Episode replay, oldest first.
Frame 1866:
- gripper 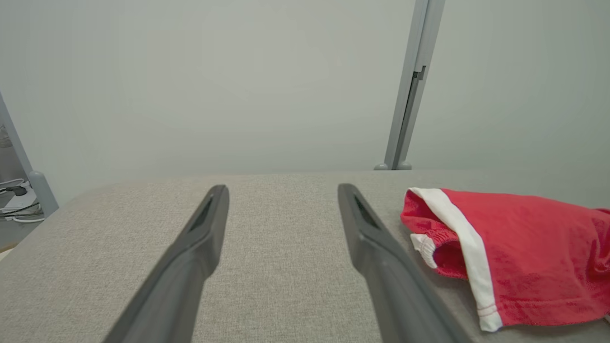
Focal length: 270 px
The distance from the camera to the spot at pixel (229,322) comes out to 0.217 m.
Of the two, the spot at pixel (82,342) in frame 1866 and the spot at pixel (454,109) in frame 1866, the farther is the spot at pixel (454,109) in frame 1866.
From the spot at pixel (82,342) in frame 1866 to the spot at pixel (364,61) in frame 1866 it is 0.686 m.
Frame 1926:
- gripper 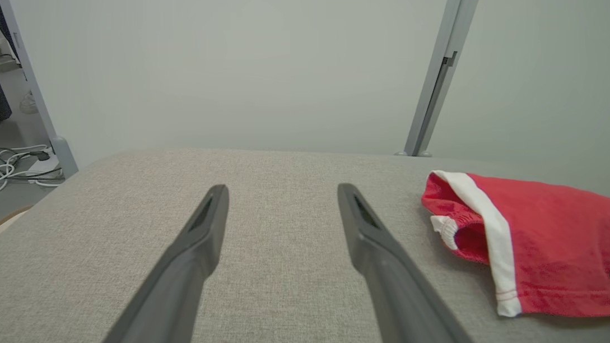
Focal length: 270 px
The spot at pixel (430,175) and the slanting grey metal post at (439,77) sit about 0.478 m from each other.
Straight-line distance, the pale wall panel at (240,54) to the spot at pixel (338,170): 0.407 m.
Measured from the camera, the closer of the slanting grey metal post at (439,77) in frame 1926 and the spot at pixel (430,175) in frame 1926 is the spot at pixel (430,175) in frame 1926.
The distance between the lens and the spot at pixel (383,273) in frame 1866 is 0.071 m.
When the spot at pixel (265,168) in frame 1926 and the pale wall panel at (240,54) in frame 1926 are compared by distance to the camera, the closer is the spot at pixel (265,168) in frame 1926.
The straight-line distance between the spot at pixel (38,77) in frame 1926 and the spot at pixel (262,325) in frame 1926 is 0.849 m.
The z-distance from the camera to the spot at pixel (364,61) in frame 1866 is 0.661 m.
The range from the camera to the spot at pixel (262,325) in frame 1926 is 0.196 m.
